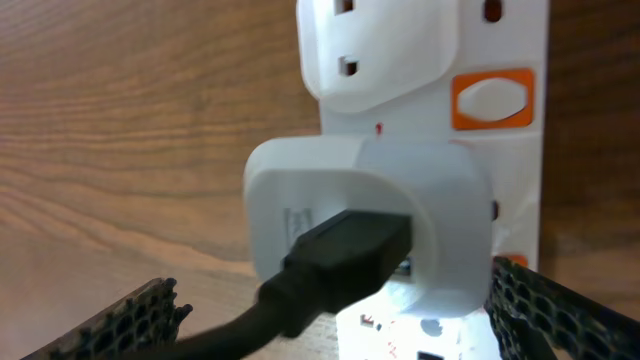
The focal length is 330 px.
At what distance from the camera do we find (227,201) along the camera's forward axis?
0.17 m

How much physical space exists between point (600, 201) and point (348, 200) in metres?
0.09

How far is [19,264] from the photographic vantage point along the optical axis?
0.32 meters

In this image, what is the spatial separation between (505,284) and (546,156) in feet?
0.16

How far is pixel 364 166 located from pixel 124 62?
0.592 ft

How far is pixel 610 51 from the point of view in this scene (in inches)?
3.65

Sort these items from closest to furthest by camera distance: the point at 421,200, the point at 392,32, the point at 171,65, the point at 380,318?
the point at 421,200
the point at 392,32
the point at 380,318
the point at 171,65

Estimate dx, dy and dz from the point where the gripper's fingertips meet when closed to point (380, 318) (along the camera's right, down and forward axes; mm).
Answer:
(23, 15, 21)

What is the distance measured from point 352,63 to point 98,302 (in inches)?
11.27

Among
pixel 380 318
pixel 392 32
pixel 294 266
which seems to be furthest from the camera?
pixel 380 318

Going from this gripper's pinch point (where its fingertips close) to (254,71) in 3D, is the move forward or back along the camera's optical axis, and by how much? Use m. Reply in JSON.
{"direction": "forward", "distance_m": 0.053}

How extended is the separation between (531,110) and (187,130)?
156 mm

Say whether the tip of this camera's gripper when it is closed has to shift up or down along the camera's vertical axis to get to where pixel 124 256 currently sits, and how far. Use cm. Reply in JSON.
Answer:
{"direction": "down", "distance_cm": 2.1}

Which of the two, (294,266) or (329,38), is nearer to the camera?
(294,266)

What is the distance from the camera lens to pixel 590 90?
0.10 meters

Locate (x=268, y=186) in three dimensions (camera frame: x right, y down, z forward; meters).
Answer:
(-0.013, 0.002, 0.086)

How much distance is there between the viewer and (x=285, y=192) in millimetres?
83

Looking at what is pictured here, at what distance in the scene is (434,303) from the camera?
7.4cm

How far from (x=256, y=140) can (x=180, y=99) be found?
5.3 centimetres

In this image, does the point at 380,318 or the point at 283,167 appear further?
the point at 380,318

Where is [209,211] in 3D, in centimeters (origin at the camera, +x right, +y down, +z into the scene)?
(-6.0, 1.8, 18.0)

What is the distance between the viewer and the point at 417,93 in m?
0.09

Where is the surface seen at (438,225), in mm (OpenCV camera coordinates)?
(26, 10, 69)

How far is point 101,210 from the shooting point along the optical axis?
0.23 meters

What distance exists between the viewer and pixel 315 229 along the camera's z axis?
2.50 inches

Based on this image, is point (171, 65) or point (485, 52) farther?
point (171, 65)

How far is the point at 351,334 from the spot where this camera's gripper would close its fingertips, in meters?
0.04
